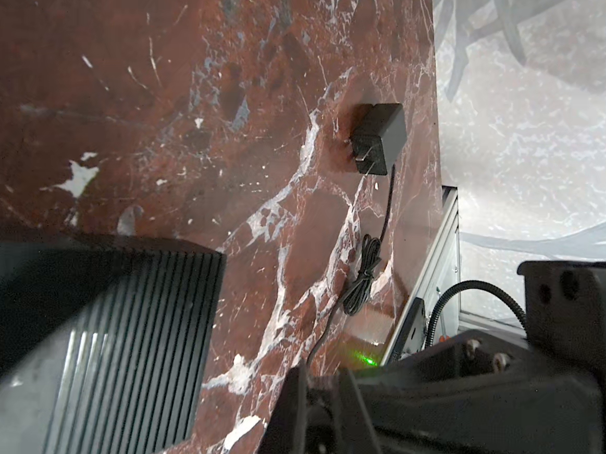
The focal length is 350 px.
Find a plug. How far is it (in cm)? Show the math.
Position in the image: (379, 137)
Endpoints: (378, 104), (378, 174)
Apparent size = 174 - 104 = 70 px
Real size ~ 5.5 cm
Depth = focal length * real size / apparent size = 350 * 5.5 / 70 = 27.5 cm
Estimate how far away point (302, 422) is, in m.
0.074
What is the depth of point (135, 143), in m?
0.132
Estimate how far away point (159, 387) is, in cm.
12.0
